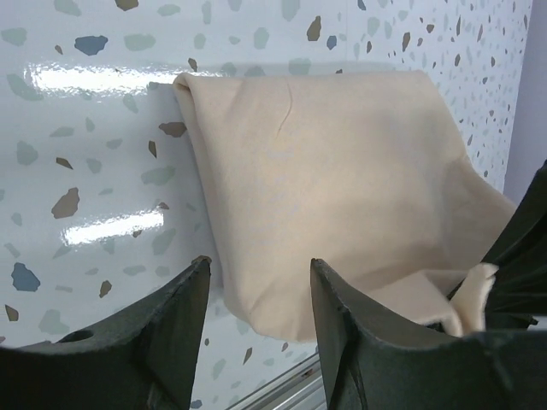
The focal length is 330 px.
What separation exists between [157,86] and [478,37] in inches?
20.66

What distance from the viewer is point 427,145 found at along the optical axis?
0.347 metres

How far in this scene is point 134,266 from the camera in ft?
0.824

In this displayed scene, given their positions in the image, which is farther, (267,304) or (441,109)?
(441,109)

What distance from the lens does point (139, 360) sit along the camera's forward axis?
6.8 cm

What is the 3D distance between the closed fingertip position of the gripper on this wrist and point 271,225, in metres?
0.094

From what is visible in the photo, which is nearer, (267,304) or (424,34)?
(267,304)

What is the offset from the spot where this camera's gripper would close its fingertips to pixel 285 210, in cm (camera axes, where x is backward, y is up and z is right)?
(-10.0, 2.2, 1.3)

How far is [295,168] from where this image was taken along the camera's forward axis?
25.2 cm

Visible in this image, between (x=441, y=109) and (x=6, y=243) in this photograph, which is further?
(x=441, y=109)

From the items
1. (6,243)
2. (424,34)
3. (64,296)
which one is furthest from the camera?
(424,34)

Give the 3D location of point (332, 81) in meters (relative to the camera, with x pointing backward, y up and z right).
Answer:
(-0.282, 0.107, 0.046)

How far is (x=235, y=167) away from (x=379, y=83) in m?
0.175

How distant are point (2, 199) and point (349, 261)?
0.810 ft

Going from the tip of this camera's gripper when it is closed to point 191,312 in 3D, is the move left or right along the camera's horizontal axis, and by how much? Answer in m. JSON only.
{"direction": "left", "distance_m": 0.021}

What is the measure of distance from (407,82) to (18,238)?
1.155 feet

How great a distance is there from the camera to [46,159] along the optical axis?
204 mm

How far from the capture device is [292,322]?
0.837ft

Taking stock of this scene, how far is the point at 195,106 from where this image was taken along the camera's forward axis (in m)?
0.222

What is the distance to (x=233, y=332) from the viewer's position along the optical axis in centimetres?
32.5

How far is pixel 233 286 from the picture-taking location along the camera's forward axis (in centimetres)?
23.6

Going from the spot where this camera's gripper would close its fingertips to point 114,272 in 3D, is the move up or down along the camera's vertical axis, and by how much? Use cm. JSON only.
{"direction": "down", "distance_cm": 2.3}

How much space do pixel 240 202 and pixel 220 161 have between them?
0.098ft

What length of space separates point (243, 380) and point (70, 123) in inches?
11.34

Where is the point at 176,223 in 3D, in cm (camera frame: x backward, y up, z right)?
(-26.6, -1.2, -8.2)

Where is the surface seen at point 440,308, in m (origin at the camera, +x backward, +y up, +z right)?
(-0.234, -0.071, 0.114)

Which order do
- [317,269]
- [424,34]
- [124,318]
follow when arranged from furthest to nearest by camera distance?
1. [424,34]
2. [317,269]
3. [124,318]
